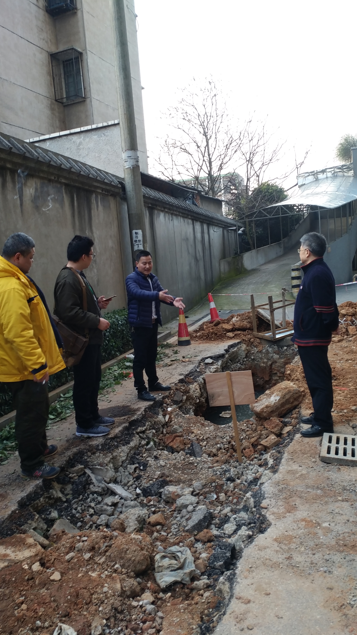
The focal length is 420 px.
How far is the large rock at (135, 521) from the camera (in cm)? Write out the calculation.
Edge pixels: (122, 520), (147, 512)
Physical size ≈ 19.1 cm
Size in the image = sqrt((147 - 122)^2 + (520 - 512)^2) = 26 px
Depth = focal length * physical size / size in the image = 420 * 19.1 / 26 = 308.5 cm
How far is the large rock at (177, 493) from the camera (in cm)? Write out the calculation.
Edge pixels: (161, 494), (192, 492)
Physical size ≈ 25.6 cm
Size in the image = sqrt((192 - 161)^2 + (494 - 492)^2) = 31 px
Depth = focal length * physical size / size in the image = 420 * 25.6 / 31 = 346.8 cm
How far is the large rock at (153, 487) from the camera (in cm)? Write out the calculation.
Edge pixels: (142, 495), (168, 482)
Physical size ≈ 24.7 cm
Size in the image = sqrt((168 - 142)^2 + (495 - 482)^2) = 29 px
Depth = focal length * physical size / size in the image = 420 * 24.7 / 29 = 357.7 cm
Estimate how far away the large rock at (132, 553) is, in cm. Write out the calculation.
Edge pixels: (106, 553), (151, 553)
Physical size ≈ 26.6 cm
Size in the image = 151 - 106 = 45 px
Depth = focal length * physical size / size in the image = 420 * 26.6 / 45 = 248.3 cm
